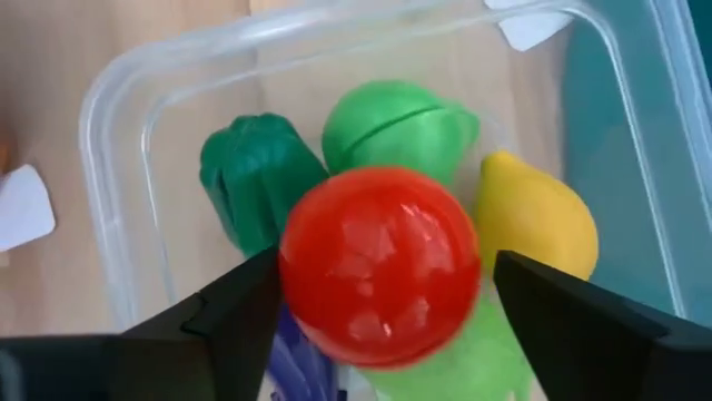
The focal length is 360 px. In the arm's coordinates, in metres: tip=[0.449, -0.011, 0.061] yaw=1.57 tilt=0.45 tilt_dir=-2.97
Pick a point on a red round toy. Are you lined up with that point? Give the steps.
Red round toy: at (378, 262)
Going straight down, the gripper lands at: (387, 264)
Offset right in the picture: about -0.002 m
Offset up in the picture: about 0.003 m
Picture right, in the arm's axes = (cos(yaw), sin(yaw)) = (cos(1.57), sin(1.57)) = (0.001, 1.000)
Picture up, in the arm's axes = (-sin(yaw), cos(yaw)) = (-1.000, 0.001)
Move = offset right * picture right + offset up * picture up = -0.002 * (0.001, 1.000) + 0.003 * (-1.000, 0.001) = (-0.003, -0.002) m
Goal = tip + move = (0.449, -0.011) + (-0.003, -0.002) = (0.446, -0.013) m
Length of the move = sqrt((-0.003)^2 + (-0.002)^2) = 0.004 m
Lined up (within 0.02 m)? 0.004 < 0.02, so yes
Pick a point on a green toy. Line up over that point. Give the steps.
Green toy: at (250, 178)
Going straight down, the gripper lands at: (387, 264)
Offset right in the picture: about -0.041 m
Offset up in the picture: about 0.026 m
Picture right, in the arm's axes = (cos(yaw), sin(yaw)) = (cos(1.57), sin(1.57)) = (0.001, 1.000)
Picture up, in the arm's axes = (-sin(yaw), cos(yaw)) = (-1.000, 0.001)
Move = offset right * picture right + offset up * picture up = -0.041 * (0.001, 1.000) + 0.026 * (-1.000, 0.001) = (-0.026, -0.041) m
Goal = tip + move = (0.449, -0.011) + (-0.026, -0.041) = (0.423, -0.052) m
Length of the move = sqrt((-0.026)^2 + (-0.041)^2) = 0.049 m
Lined up before the move (within 0.02 m)? 0.049 >= 0.02, so no
